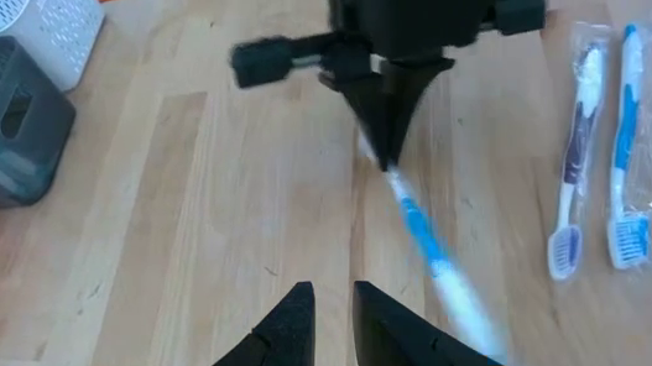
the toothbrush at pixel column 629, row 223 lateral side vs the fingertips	right
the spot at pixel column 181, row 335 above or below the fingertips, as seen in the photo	below
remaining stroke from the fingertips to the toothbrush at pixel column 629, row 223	4.6 in
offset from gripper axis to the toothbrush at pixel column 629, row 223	7.1 in right / 0.8 in down
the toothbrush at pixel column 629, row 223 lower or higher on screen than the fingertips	higher
